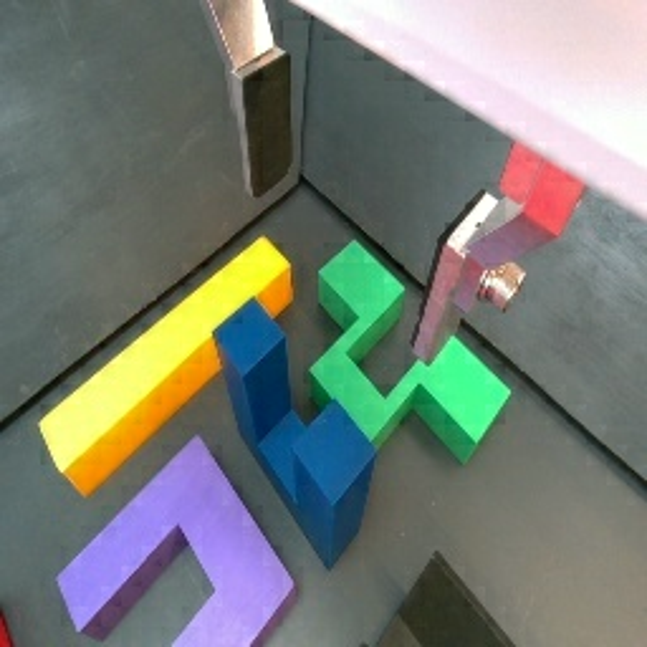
Tell me if the yellow bar at (165, 380) is beyond 5 inches from the camera.
A: No B: Yes
B: Yes
Give me the range from the camera to the upright blue U-block at (294, 418).
A: 6 inches B: 11 inches
B: 11 inches
Less than 20 inches between the lens and point (74, 183)?
A: Yes B: No
A: Yes
Say the depth of point (56, 350).
A: 7 inches B: 2 inches C: 12 inches D: 4 inches
C: 12 inches
Is point (36, 223) less than 30 inches from the camera?
A: Yes B: No
A: Yes
Compute the depth of point (77, 64) in camera coordinates.
A: 6 inches B: 12 inches
B: 12 inches
Which sits closer to the camera, point (468, 241) or point (51, 238), in this frame?
A: point (468, 241) B: point (51, 238)
A: point (468, 241)
Measure point (74, 183) to the upright blue U-block at (294, 418), straight line.
A: 5 inches B: 9 inches
B: 9 inches
